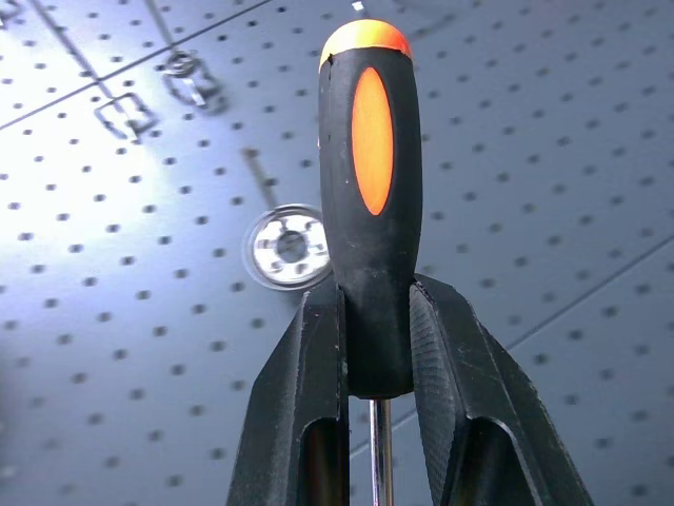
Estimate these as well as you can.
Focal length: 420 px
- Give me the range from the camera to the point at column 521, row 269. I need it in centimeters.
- Looks like 25.6 cm.
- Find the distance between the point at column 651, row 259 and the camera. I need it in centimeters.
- 25.4 cm.
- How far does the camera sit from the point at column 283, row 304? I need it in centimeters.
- I'd estimate 26.5 cm.
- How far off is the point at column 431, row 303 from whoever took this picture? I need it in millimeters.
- 80 mm, roughly.
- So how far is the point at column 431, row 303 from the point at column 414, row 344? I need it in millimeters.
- About 13 mm apart.
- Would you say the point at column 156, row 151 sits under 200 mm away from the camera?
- no
